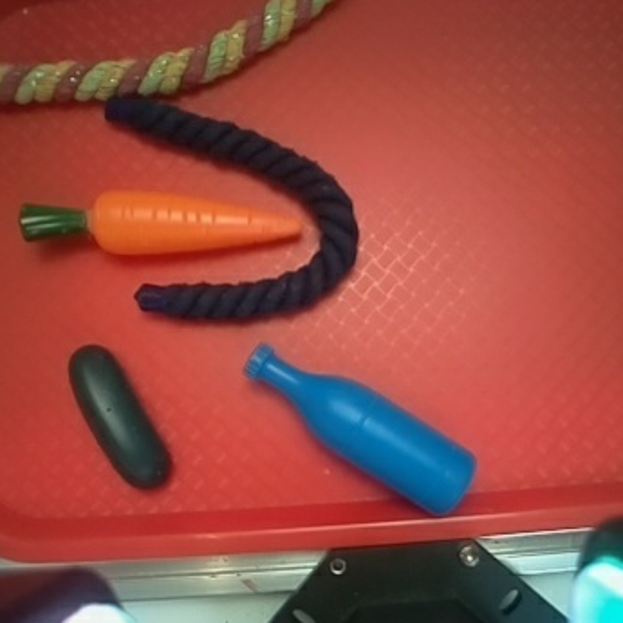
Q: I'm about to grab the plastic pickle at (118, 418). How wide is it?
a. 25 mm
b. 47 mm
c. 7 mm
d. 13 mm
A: a
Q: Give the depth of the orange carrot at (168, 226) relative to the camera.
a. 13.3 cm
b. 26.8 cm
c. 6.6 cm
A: b
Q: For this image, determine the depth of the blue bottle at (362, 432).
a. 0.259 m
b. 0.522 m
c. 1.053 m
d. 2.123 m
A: a
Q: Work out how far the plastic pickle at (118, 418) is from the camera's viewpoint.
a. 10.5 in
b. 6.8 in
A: a
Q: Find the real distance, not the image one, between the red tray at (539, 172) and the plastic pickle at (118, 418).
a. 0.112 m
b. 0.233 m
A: b
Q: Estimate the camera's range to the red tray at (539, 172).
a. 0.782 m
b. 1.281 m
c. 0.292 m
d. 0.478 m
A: c
